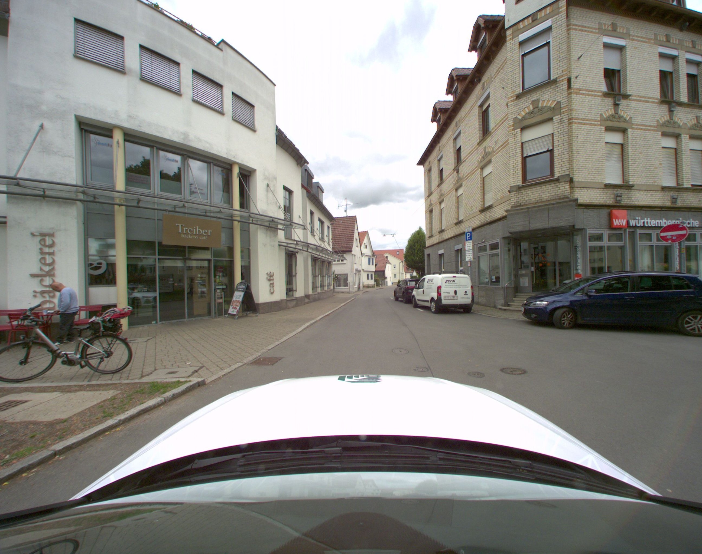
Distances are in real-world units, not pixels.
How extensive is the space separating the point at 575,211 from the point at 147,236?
14896 mm

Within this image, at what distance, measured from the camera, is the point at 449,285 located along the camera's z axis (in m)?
11.0

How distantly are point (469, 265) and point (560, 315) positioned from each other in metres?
7.39

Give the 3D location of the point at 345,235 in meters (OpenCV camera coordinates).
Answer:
(-1.28, -4.97, 32.88)

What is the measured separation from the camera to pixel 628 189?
10102 mm

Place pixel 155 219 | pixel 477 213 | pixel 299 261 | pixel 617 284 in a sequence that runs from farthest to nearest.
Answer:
1. pixel 299 261
2. pixel 477 213
3. pixel 155 219
4. pixel 617 284

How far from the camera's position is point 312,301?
17.5m

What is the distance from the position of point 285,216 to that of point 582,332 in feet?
39.8

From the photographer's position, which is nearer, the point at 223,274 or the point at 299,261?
the point at 223,274

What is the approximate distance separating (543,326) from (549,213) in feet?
13.5

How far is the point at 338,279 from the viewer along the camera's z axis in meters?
33.8

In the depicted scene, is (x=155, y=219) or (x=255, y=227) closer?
(x=155, y=219)

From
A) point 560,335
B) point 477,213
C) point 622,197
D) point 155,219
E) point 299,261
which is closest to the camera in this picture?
point 560,335

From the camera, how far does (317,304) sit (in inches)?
638

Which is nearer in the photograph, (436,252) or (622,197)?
(622,197)

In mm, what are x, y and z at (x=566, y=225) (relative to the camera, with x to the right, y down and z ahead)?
(7146, -1674, 8918)

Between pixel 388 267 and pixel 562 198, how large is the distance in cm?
5838

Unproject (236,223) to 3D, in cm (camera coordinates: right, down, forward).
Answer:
(-490, -212, 1074)

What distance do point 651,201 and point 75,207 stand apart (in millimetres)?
19764

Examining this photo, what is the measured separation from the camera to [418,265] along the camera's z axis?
146 ft

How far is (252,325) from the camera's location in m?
8.78

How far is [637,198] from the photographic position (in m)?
10.2

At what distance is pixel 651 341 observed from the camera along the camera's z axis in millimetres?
5893
